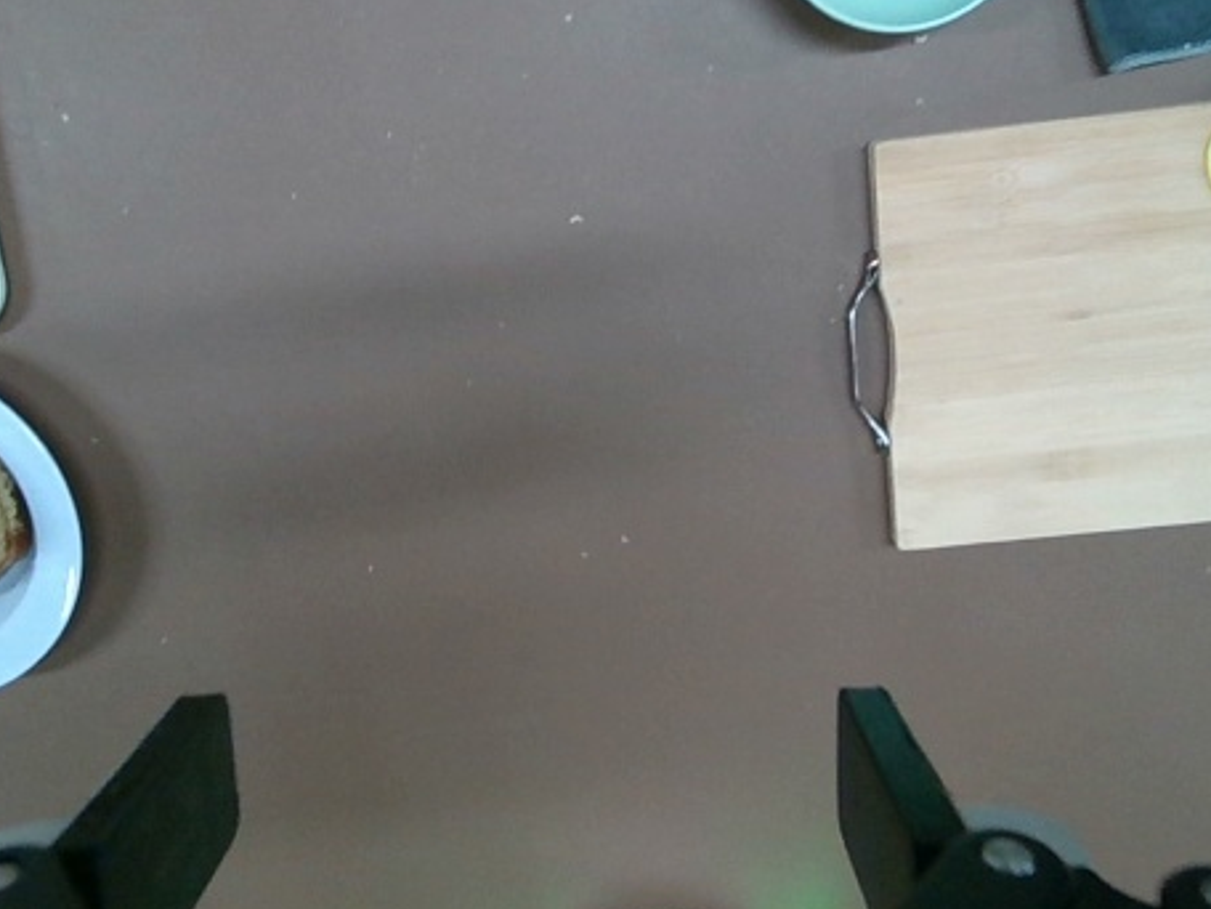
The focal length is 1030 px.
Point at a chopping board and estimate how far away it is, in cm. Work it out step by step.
Position in the image: (1111, 330)
Edge pixels: (1147, 111), (1185, 522)
Span in pixels = sqrt((1185 - 1147)**2 + (522 - 111)**2) = 413 px
True span ~ 23.6 cm
Distance = focal length * true span / span in pixels = 1030 * 23.6 / 413 = 58.9 cm
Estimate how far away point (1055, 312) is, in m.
0.566
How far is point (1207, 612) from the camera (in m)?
0.610
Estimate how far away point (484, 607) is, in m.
0.627
